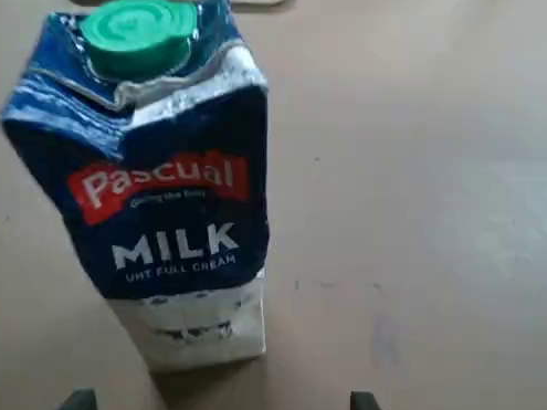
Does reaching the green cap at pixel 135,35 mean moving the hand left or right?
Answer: Relative to my fingers, the green cap at pixel 135,35 is on my left.
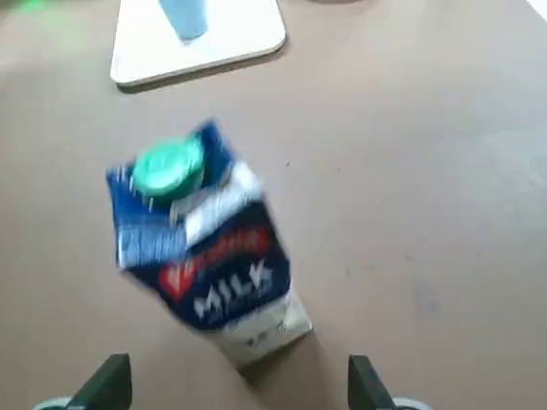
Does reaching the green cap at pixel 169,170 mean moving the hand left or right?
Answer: Relative to my fingers, the green cap at pixel 169,170 is on my left.
